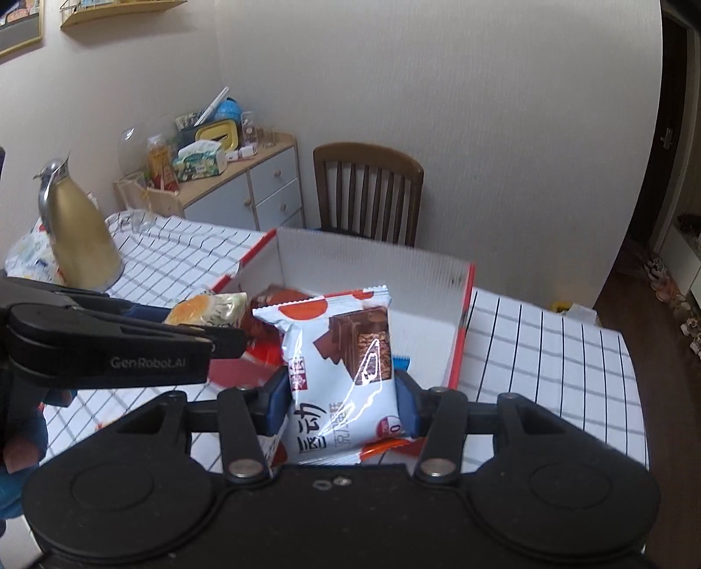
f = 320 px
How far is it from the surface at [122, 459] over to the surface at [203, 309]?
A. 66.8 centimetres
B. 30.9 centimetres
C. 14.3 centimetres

C

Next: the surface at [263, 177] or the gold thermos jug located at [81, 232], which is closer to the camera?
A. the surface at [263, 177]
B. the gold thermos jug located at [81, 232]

B

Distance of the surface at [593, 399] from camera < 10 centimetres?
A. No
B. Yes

A

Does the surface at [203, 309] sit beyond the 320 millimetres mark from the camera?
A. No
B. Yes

A

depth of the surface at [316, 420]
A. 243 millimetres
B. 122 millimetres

B

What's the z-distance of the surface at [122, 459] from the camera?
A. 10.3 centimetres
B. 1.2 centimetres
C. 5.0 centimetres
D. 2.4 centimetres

C

